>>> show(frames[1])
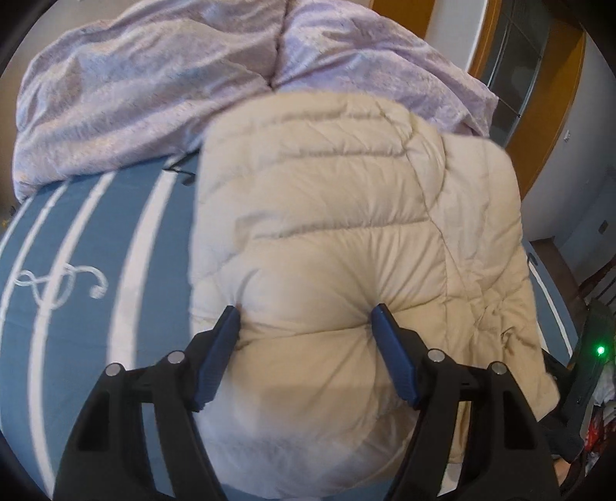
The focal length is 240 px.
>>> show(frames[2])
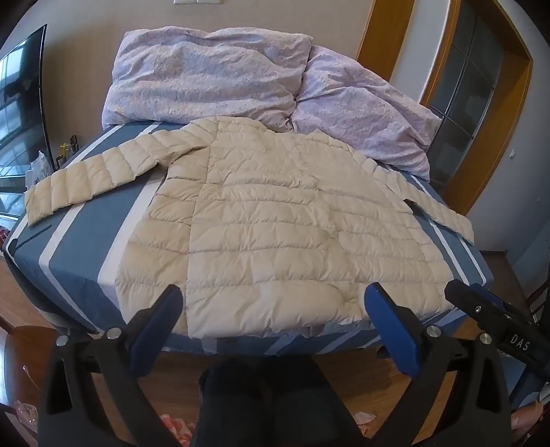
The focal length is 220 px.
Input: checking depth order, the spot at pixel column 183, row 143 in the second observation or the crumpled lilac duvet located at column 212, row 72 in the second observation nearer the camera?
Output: the spot at pixel column 183, row 143 in the second observation
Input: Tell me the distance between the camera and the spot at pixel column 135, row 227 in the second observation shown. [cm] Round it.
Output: around 24 cm
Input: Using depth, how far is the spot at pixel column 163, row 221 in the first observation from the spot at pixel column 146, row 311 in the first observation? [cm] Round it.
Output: around 12 cm
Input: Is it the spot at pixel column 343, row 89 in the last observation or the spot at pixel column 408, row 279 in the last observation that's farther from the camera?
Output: the spot at pixel column 343, row 89 in the last observation
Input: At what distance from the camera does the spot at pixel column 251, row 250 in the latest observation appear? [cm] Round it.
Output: around 25 cm
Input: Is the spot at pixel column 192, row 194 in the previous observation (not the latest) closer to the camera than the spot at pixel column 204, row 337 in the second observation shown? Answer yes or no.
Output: no
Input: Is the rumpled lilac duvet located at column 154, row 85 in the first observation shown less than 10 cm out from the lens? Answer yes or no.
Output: no
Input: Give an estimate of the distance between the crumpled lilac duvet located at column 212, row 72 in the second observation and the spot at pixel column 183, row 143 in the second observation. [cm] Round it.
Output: around 30 cm
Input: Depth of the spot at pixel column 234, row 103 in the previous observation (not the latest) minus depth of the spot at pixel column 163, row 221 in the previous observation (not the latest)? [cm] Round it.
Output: around 7 cm
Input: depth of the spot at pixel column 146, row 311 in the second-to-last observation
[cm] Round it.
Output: around 17 cm
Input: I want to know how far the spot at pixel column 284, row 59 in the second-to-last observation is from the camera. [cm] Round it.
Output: around 31 cm
